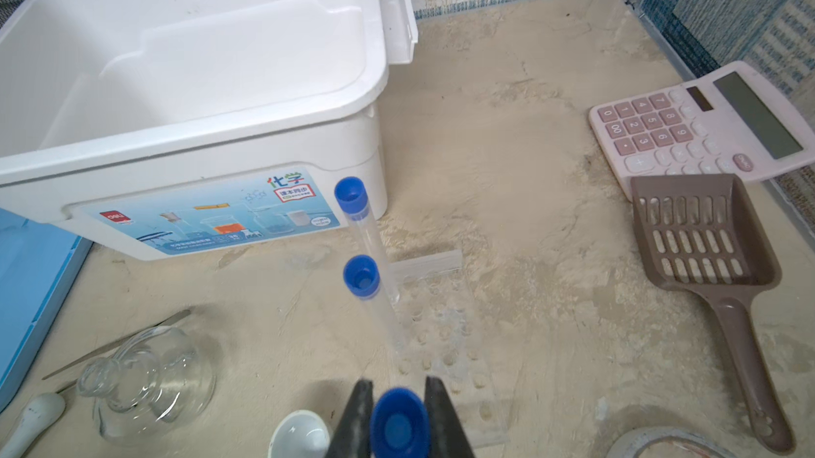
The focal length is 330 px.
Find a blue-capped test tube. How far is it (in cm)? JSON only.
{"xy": [399, 428], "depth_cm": 8.1}
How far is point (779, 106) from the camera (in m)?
0.298
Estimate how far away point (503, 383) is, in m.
0.261
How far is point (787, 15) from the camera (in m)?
0.331
